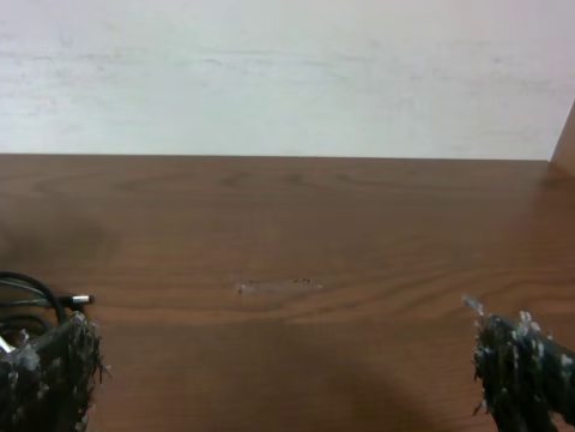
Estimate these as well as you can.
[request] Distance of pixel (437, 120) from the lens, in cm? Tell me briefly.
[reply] The camera is separated from pixel (437, 120) by 62.8 cm.
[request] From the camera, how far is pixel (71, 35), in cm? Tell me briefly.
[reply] Along the camera's viewing axis, pixel (71, 35) is 50.2 cm out.
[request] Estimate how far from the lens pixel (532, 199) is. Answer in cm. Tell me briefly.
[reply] Along the camera's viewing axis, pixel (532, 199) is 55.8 cm out.
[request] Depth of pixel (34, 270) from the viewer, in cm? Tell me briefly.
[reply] Pixel (34, 270) sits 35.6 cm from the camera.
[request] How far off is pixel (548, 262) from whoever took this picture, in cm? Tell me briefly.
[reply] Measured from the camera, pixel (548, 262) is 43.0 cm away.
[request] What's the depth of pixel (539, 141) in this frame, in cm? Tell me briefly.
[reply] The distance between the lens and pixel (539, 141) is 66.9 cm.
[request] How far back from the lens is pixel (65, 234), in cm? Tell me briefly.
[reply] From where the picture was taken, pixel (65, 234) is about 40.8 cm away.
